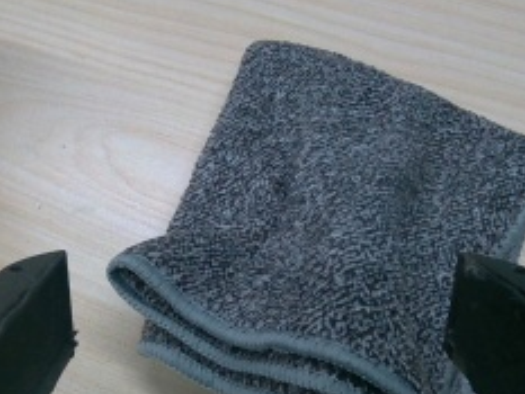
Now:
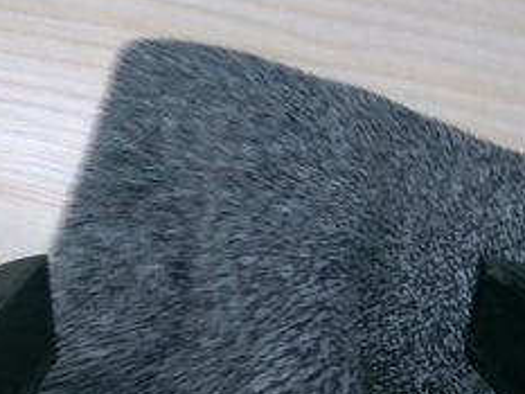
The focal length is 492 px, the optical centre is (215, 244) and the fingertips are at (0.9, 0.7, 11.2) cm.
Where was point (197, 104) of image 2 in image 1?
[300, 84]
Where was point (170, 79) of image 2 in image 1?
[283, 66]
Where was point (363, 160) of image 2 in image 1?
[413, 126]
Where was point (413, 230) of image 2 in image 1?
[445, 182]
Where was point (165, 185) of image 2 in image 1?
[274, 134]
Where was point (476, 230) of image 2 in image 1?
[490, 182]
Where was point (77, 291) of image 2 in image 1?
[210, 191]
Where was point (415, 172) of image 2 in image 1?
[450, 144]
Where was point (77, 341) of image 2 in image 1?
[209, 221]
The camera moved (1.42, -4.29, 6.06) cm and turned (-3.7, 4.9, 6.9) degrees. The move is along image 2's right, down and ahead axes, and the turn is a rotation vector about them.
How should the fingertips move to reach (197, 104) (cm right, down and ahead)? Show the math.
In image 1: (300, 84)
Lens distortion: small
Corrected for the turn = (300, 84) rotated by (3.7, -4.9, -6.9) degrees = (237, 43)
Disparity in y = 43 - 104 = -61 px
Pixels from centre = 43 - 244 = -201 px
Depth = (focal length · move down - pixels from centre · move ahead) / disparity = (492 · (-4.29) - (-201) · 6.06) / (-61) = (-2110.68 - (-1218.06)) / (-61) = -892.62 / (-61) = 14.6 cm
Right of the camera = (x - centre x) · depth / focal length = (197 - 215) · 14.6 / 492 = -0.5 cm
Down from the camera = (y - centre y) · depth / focal length = (104 - 244) · 14.6 / 492 = -4.2 cm
Offset = (right, down, depth) - fingertips = (-0.5, -4.2, 14.6) - (0.9, 0.7, 11.2) = (-1.4, -4.9, 3.4) cm
Between the fingers? no
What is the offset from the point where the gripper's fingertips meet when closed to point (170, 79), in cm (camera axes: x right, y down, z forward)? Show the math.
In image 1: (283, 66)
Lens distortion: small
Corrected for the turn = (283, 66) rotated by (3.7, -4.9, -6.9) degrees = (218, 26)
Disparity in y = 26 - 79 = -53 px
Pixels from centre = 26 - 244 = -218 px
Depth = (focal length · move down - pixels from centre · move ahead) / disparity = (492 · (-4.29) - (-218) · 6.06) / (-53) = (-2110.68 - (-1321.08)) / (-53) = -789.6 / (-53) = 14.9 cm
Right of the camera = (x - centre x) · depth / focal length = (170 - 215) · 14.9 / 492 = -1.4 cm
Down from the camera = (y - centre y) · depth / focal length = (79 - 244) · 14.9 / 492 = -5.0 cm
Offset = (right, down, depth) - fingertips = (-1.4, -5.0, 14.9) - (0.9, 0.7, 11.2) = (-2.3, -5.7, 3.7) cm
Between the fingers? no
